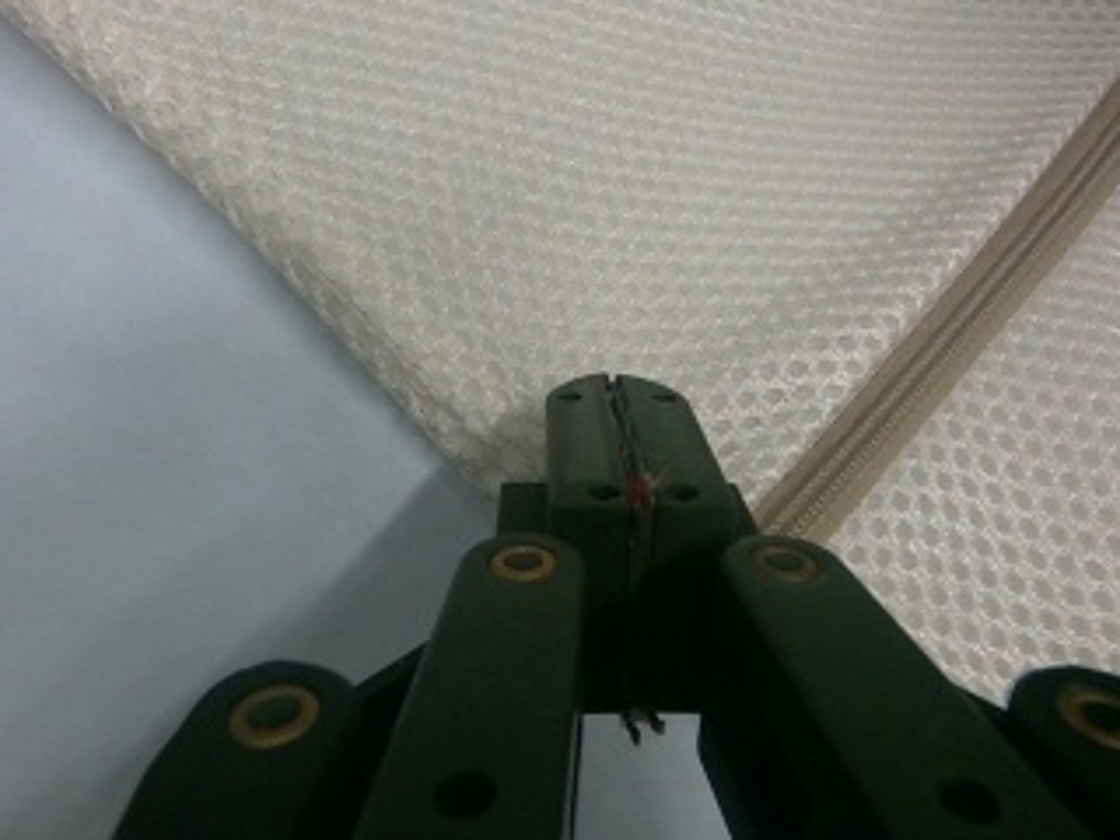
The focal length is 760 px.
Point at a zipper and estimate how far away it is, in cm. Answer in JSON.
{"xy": [810, 502], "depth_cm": 10.6}
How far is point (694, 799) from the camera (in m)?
0.102
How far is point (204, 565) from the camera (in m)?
0.101
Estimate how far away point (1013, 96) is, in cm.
14.8
